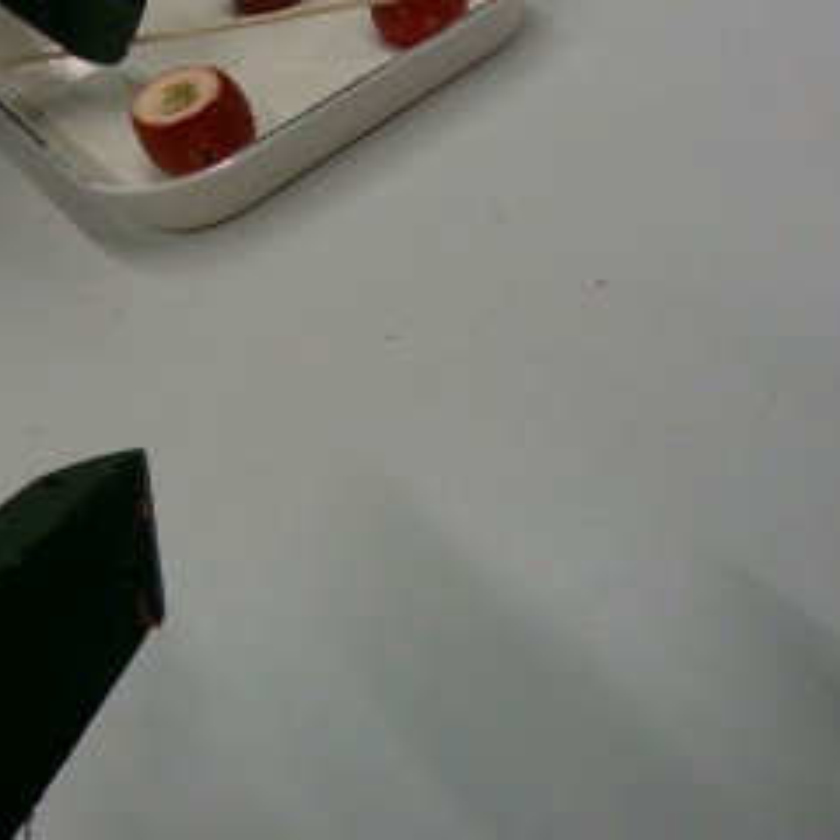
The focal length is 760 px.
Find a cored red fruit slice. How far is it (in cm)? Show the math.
Position in the image: (190, 110)
Opposite edges: (140, 143), (244, 91)
Span in the image = √((244 − 140)² + (143 − 91)²) = 116 px
True span ≈ 2.9 cm
Depth = focal length × true span ÷ span in the image = 760 × 2.9 ÷ 116 = 19.0 cm
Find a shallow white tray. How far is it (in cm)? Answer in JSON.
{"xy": [316, 71], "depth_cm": 22.8}
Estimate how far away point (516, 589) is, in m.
0.126
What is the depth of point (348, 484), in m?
0.143
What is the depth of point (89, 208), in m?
0.209
